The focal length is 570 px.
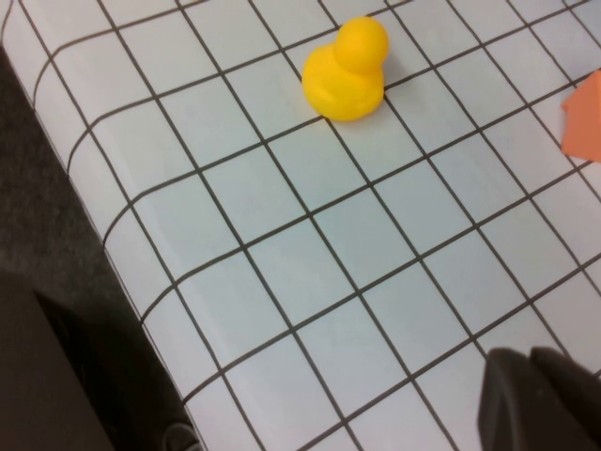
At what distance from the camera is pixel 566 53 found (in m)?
0.360

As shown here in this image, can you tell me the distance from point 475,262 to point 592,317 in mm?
64

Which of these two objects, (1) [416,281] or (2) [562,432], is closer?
(2) [562,432]

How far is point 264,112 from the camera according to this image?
1.049ft

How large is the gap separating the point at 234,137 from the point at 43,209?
0.532 metres

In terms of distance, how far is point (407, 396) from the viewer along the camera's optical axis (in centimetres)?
26.6

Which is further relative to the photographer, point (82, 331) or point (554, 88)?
point (82, 331)

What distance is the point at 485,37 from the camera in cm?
35.6

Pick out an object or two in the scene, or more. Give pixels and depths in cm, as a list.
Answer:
- cube (586,116): 30.8 cm
- duck (346,70): 30.5 cm

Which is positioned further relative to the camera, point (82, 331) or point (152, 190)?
point (82, 331)

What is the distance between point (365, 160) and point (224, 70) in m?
0.096

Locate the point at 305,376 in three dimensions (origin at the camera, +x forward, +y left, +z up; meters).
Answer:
(0.263, -0.006, -0.067)

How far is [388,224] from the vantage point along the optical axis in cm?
29.6

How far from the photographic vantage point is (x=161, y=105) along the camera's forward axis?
312 mm

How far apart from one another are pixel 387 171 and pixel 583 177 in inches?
4.43

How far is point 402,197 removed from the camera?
303mm

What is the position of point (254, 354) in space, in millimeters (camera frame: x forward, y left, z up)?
(263, 18, -57)

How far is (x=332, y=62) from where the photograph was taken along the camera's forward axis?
12.13 inches
